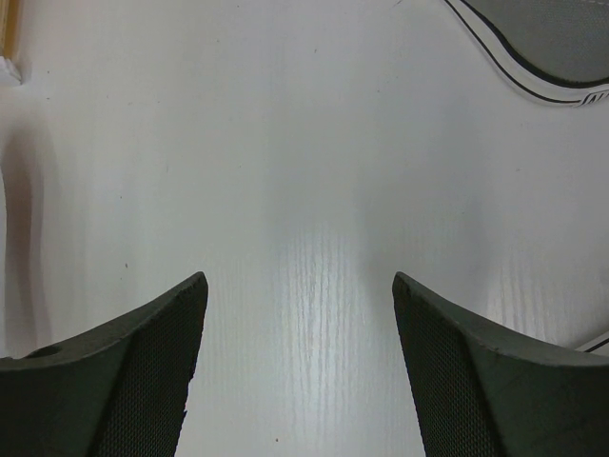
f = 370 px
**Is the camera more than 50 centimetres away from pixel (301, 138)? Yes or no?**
no

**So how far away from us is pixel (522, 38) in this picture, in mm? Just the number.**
173

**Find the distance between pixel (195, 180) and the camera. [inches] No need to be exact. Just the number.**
11

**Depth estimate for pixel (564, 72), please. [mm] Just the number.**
172

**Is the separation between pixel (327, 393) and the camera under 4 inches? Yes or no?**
no

